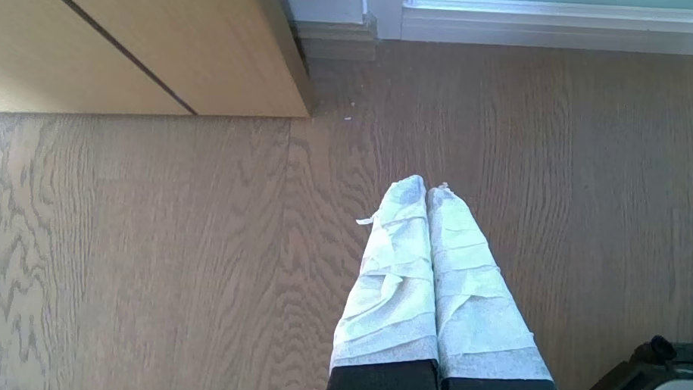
Measured from the camera, the surface at x=254, y=1 is 40.7 cm away.
Comparing how far the surface at x=430, y=99 and the surface at x=246, y=0 are from the camera, the nearer is the surface at x=246, y=0.
In this image, the depth of the surface at x=576, y=104 is roughly 68.8 cm.
The camera sees the surface at x=98, y=110 at a depth of 68.4 cm.
